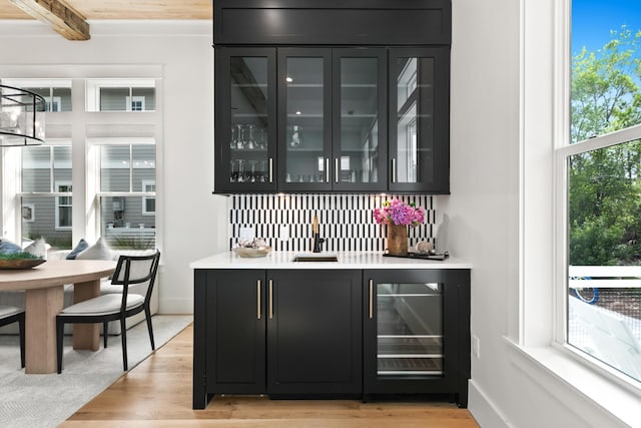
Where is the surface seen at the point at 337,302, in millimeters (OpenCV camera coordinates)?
(99, 526, 2250)

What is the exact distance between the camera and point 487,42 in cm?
204

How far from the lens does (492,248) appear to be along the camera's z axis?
197 centimetres

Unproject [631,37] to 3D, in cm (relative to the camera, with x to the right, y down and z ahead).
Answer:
(102, -58, 123)

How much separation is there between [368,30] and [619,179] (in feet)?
6.06

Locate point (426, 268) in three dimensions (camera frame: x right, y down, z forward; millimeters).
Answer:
(630, 323, 2248)

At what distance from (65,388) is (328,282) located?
1899 mm

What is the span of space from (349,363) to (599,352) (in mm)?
1280

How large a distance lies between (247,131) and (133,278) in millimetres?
1445

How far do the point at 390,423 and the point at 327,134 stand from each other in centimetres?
181

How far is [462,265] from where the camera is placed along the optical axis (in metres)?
2.24

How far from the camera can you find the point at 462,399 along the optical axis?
7.38 feet

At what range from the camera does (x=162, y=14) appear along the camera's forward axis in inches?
161

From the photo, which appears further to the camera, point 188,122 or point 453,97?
point 188,122

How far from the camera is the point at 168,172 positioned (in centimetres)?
432

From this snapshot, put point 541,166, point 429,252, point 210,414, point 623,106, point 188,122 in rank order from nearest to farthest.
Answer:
point 623,106, point 541,166, point 210,414, point 429,252, point 188,122

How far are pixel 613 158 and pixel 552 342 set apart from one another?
32.5 inches

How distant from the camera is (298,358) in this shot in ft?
7.38

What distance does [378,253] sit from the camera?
2.91 meters

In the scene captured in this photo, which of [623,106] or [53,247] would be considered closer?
[623,106]

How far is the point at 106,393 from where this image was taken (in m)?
2.42

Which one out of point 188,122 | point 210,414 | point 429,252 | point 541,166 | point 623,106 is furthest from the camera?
point 188,122

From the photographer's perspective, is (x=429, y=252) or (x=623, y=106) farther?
(x=429, y=252)
